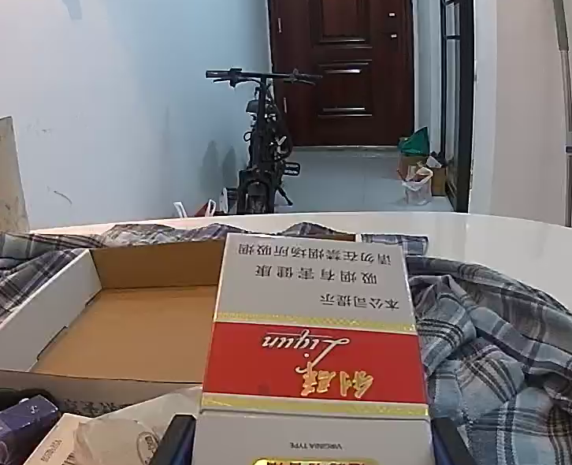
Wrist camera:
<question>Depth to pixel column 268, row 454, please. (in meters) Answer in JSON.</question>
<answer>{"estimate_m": 0.098}</answer>
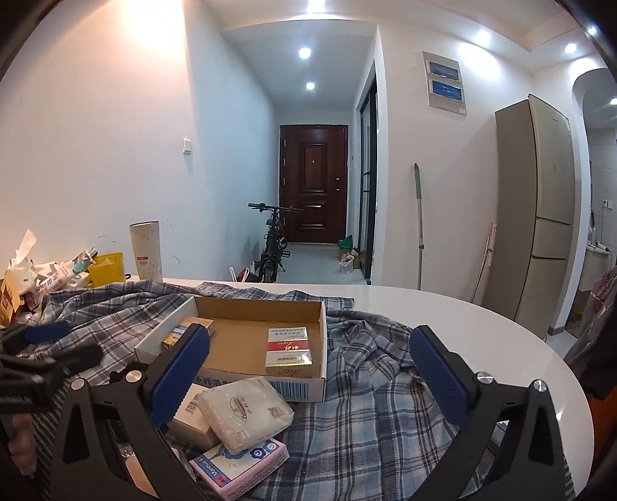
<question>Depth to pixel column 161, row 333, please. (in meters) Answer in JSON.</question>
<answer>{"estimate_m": 0.286}</answer>
